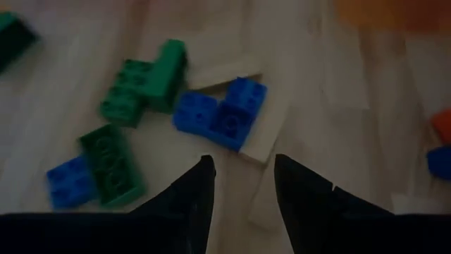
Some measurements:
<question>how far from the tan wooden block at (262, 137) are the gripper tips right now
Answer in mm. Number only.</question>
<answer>88</answer>
